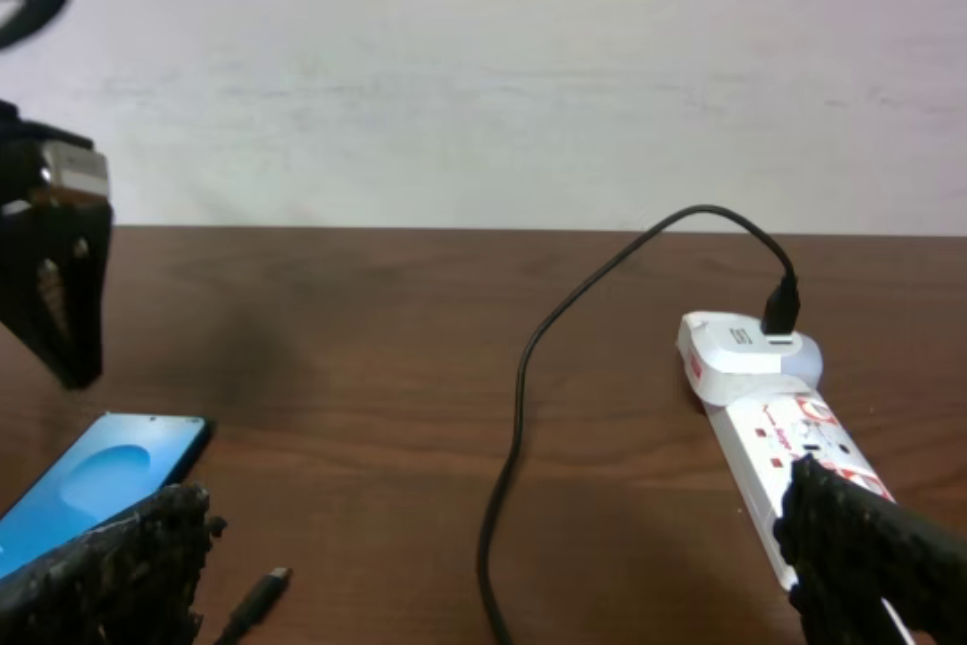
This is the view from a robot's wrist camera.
If the items were numbered upward starting from the bottom of the picture, which of the phone or the black plug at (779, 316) gets the larger number?
1) the phone
2) the black plug
Answer: 2)
Pushed sideways the short way to the frame's border, which border does the phone hit, right or left?
1) left
2) right
Answer: 1)
If the phone drifted to the left in the image, would it gain clearance from the black plug?
1) yes
2) no
Answer: 1)
If a curtain were drawn across the photo starting from the right edge, would the black plug be hidden before the centre is?
1) yes
2) no
Answer: 1)
